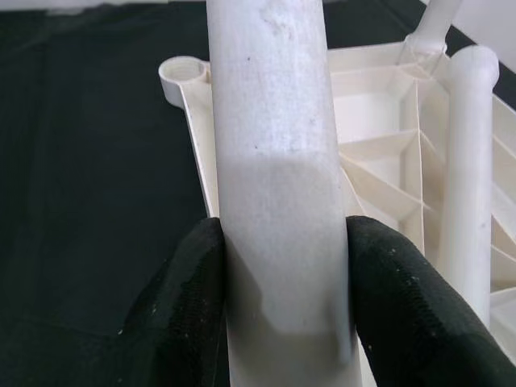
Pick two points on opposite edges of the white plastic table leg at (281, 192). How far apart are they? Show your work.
True span ≈ 3.4 cm
Edges: (219, 197), (342, 189)
Apparent span = √((342 - 219)² + (197 - 189)²) = 123 px
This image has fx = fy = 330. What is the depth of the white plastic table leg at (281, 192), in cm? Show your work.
Distance = focal length × true span / apparent span = 330 × 3.4 / 123 = 9.1 cm
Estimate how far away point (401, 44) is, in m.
0.363
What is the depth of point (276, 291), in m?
0.079
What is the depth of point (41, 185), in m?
0.298
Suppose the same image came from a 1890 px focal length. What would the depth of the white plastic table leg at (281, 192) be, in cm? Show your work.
Distance = focal length × true span / apparent span = 1890 × 3.4 / 123 = 52.2 cm
